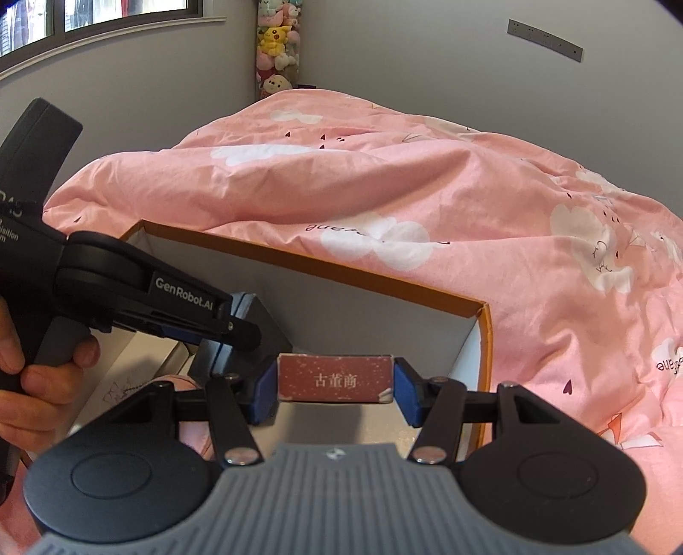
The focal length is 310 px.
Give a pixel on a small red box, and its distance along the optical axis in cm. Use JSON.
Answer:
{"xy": [335, 380], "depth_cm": 13.1}

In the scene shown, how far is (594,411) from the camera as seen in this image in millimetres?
223

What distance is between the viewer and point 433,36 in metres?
1.25

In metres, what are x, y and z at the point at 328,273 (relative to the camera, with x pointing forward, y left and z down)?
(0.216, 0.005, -0.010)

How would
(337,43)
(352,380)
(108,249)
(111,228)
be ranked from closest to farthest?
1. (108,249)
2. (352,380)
3. (111,228)
4. (337,43)

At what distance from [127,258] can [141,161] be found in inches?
15.82

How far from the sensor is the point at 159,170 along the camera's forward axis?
0.38 m

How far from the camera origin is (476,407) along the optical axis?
0.08 metres

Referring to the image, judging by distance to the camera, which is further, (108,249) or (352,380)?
(352,380)

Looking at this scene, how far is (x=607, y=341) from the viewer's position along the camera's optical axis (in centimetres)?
29.5

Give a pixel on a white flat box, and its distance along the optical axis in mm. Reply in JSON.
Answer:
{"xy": [141, 363], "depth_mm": 240}

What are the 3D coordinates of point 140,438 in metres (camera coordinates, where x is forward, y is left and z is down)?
(0.055, 0.043, 0.033)

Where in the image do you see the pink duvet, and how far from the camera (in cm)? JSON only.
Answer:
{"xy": [427, 192], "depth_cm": 37.3}

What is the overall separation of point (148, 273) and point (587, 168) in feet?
6.54

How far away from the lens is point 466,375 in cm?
19.5

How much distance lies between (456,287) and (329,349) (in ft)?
0.43

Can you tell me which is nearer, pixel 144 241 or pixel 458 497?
pixel 458 497

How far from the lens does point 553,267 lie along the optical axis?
29.7cm

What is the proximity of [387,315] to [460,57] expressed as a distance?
1725 mm

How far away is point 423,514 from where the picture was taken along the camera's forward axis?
0.127ft
